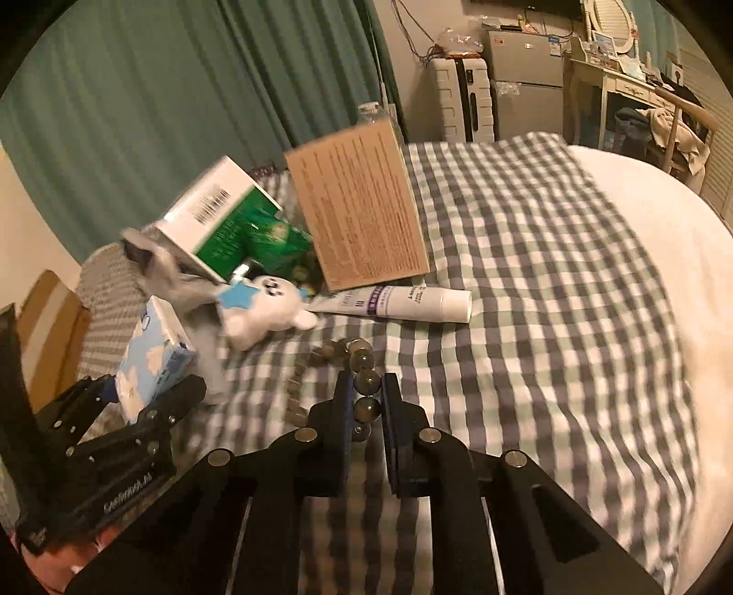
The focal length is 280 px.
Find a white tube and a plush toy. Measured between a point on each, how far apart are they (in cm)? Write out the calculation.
White tube: at (431, 304), depth: about 16.2 cm
Plush toy: at (263, 304), depth: about 17.3 cm
Offset across the image: about 10.4 cm
Depth offset = 17.3 - 16.2 = 1.1 cm
Distance = sqrt(offset across the image^2 + depth offset^2) = sqrt(10.4^2 + 1.1^2) = 10.5 cm
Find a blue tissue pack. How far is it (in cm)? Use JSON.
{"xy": [159, 354], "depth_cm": 12.1}
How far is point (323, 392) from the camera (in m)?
0.163
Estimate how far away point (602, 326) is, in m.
0.132
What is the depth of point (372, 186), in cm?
15.8
